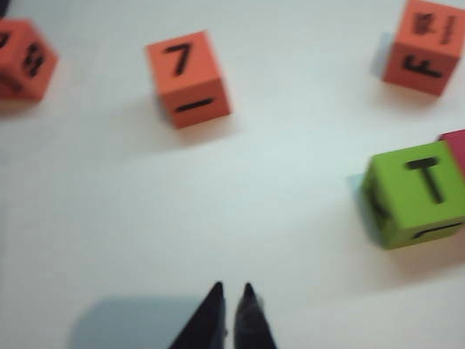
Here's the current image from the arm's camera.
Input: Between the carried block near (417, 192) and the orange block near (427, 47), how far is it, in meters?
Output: 0.120m
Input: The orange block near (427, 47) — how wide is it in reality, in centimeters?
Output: 4.8cm
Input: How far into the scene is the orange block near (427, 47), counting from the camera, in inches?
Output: 11.9in
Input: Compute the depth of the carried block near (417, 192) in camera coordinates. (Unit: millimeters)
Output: 244mm
